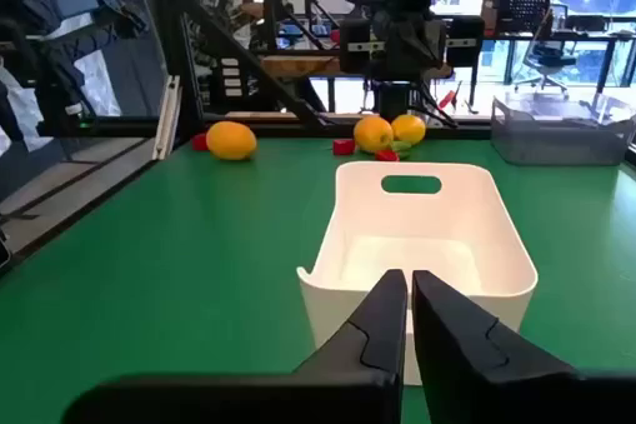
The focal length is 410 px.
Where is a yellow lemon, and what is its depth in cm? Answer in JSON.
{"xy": [231, 139], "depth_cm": 58.8}
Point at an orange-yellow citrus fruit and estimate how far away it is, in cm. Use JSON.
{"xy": [409, 125], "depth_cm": 63.2}
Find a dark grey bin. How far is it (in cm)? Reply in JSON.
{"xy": [552, 130], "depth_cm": 57.4}
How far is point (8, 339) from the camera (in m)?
0.292
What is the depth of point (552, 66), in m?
2.976
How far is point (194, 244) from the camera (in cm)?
40.9
